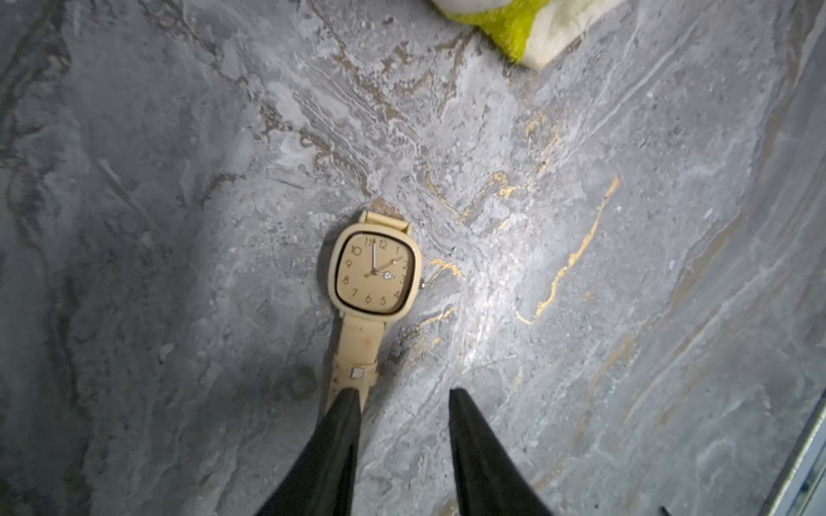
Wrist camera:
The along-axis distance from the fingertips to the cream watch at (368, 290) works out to 3 cm.
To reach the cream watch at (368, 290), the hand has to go left.
